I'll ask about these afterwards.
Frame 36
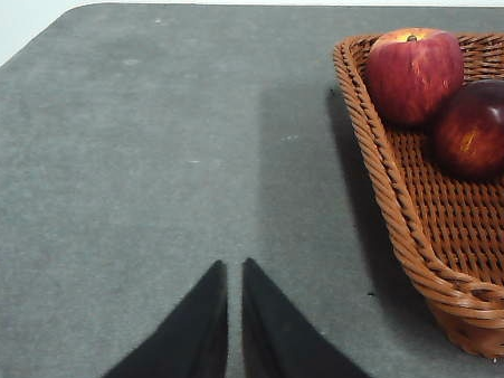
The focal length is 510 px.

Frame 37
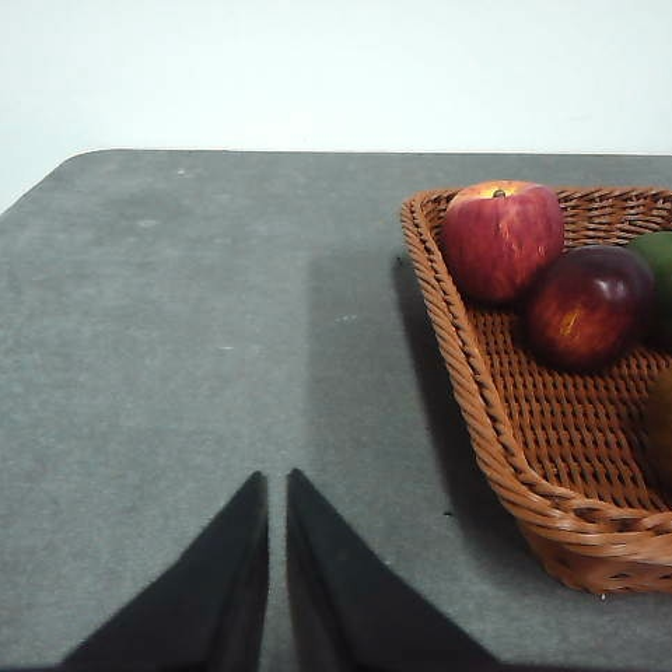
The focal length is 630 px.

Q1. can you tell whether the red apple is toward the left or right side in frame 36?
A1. right

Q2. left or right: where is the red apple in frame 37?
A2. right

